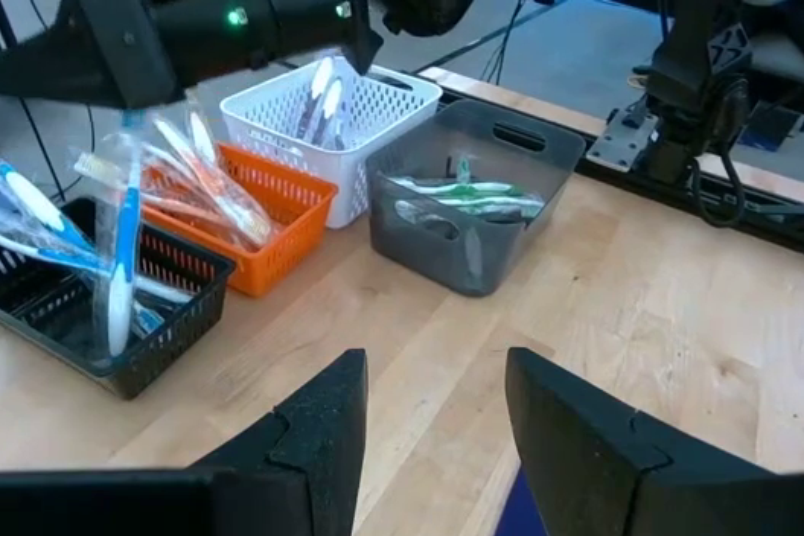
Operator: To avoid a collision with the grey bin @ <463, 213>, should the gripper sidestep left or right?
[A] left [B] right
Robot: A
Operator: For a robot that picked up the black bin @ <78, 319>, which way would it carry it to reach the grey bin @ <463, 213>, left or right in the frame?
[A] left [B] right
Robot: B
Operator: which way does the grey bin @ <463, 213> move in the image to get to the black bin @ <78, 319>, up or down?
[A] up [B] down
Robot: B
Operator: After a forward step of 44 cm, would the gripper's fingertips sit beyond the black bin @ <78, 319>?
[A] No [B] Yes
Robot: B
